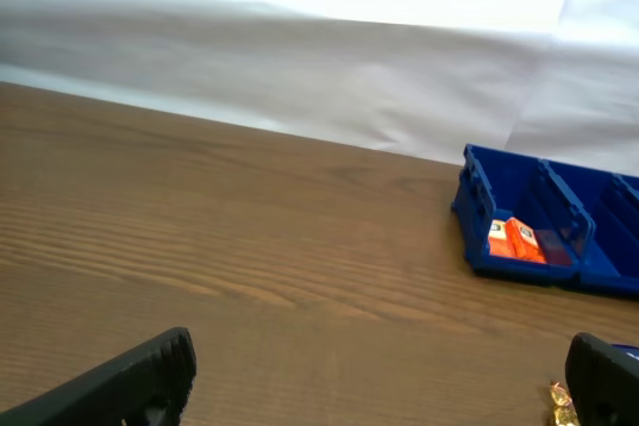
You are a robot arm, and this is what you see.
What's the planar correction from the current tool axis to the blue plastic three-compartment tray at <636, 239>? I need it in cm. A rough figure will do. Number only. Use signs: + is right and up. +27, -14
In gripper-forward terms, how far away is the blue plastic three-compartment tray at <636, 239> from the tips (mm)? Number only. 313
